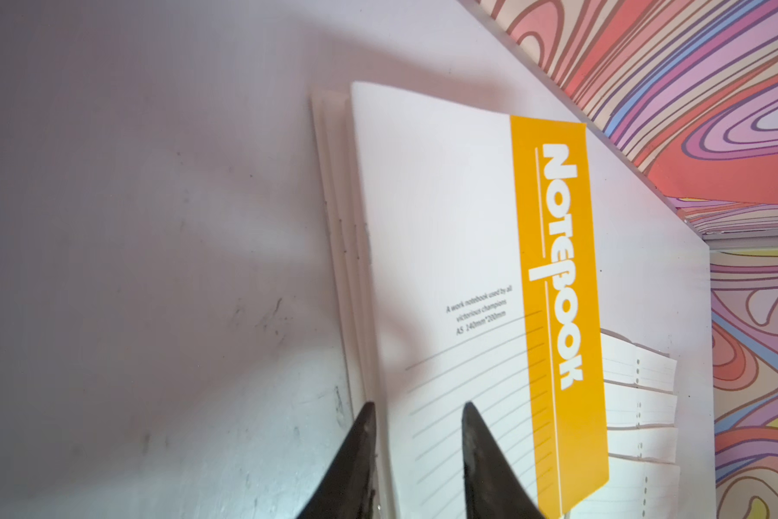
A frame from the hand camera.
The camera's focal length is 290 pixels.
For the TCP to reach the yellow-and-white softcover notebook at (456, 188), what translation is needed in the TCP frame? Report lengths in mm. right by 17 millimeters, up by 56 millimeters, forward by 61 millimeters
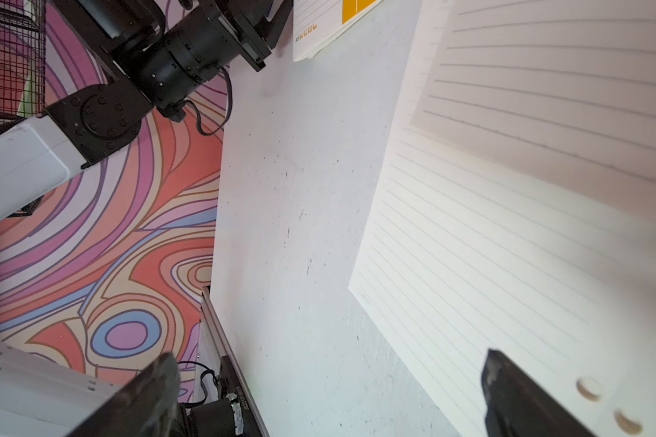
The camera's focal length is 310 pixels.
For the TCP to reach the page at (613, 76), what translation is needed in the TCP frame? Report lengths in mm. right by 106 millimeters, up by 71 millimeters, forward by 63 millimeters
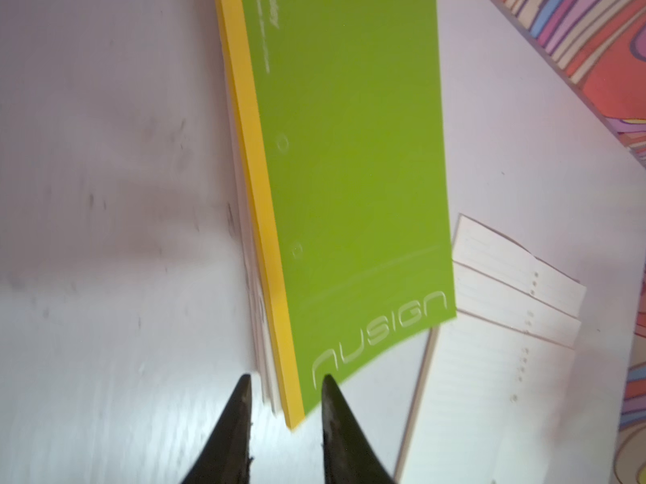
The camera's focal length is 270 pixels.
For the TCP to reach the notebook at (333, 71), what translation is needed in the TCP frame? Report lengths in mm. right by 24 millimeters, up by 97 millimeters, forward by 97 millimeters
